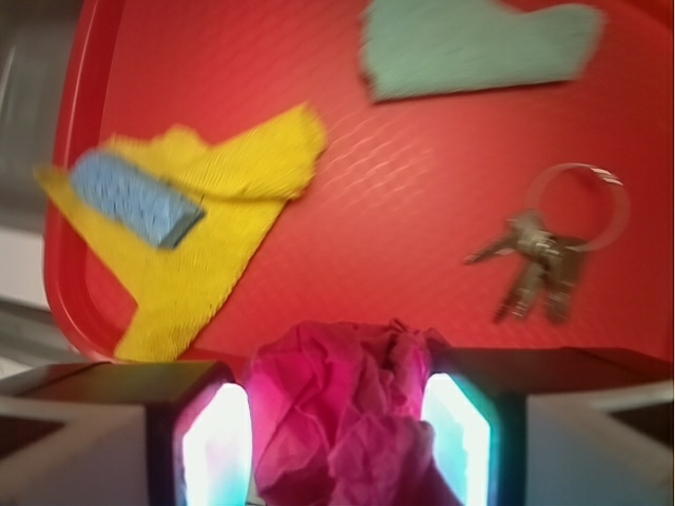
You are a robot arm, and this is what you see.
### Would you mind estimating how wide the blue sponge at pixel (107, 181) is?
Probably around 1.1 in.

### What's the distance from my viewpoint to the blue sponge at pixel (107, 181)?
The camera is 6.9 in from the blue sponge at pixel (107, 181).

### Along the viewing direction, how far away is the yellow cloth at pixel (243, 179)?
7.3 in or so.

